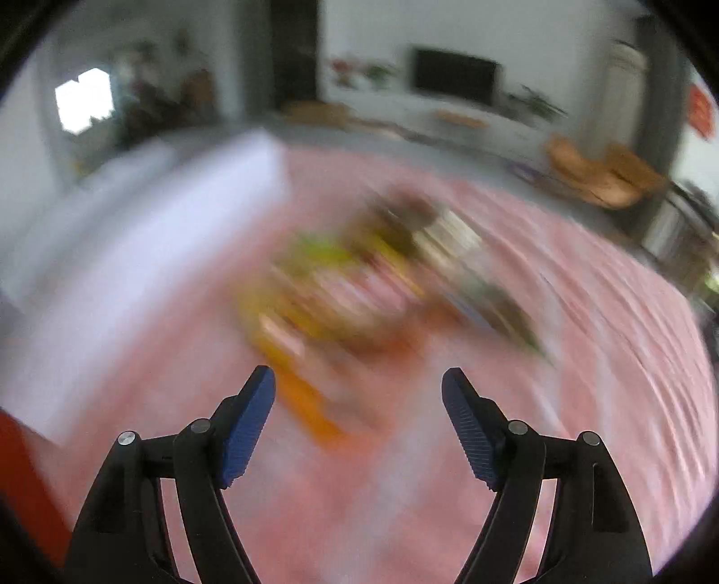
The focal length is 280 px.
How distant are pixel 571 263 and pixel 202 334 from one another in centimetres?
45.8

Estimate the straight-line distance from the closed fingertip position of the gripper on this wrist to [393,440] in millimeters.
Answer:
77

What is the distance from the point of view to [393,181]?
420mm

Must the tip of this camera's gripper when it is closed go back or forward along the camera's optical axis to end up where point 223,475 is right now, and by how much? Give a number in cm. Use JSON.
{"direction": "back", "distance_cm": 7.3}

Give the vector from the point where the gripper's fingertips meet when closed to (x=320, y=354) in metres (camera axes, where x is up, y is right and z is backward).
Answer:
(-0.008, -0.030, -0.085)

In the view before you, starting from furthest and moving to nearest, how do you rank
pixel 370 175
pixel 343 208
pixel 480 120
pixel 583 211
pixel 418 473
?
1. pixel 480 120
2. pixel 583 211
3. pixel 370 175
4. pixel 343 208
5. pixel 418 473

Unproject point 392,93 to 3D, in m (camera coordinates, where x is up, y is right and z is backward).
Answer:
(1.989, 0.353, -2.170)

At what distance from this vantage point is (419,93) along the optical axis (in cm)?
215.8

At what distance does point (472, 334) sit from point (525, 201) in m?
0.344

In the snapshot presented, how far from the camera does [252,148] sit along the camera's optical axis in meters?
0.305

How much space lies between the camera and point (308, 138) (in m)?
2.184

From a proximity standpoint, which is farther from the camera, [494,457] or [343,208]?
[343,208]

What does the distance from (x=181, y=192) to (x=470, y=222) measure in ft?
1.174

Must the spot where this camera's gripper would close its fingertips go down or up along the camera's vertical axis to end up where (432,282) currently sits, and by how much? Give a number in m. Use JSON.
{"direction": "up", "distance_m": 0.051}

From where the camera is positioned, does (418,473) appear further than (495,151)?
No

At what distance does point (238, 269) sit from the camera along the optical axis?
277 mm

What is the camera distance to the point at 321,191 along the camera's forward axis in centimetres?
39.1

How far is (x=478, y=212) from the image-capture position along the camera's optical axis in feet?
1.208

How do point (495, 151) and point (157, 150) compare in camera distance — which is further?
point (495, 151)

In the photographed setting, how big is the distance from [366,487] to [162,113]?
14.801 ft

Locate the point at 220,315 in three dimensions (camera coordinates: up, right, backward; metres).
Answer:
(-0.017, -0.126, -0.236)

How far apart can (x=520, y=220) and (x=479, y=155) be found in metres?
2.236

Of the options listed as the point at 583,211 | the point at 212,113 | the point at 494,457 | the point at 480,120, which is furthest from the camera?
the point at 212,113

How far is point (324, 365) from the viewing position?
0.681 feet

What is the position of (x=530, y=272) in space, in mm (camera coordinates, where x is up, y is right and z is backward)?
(30, 210, -287)

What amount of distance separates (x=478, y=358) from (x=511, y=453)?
0.163 meters

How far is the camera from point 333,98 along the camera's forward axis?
2.442m
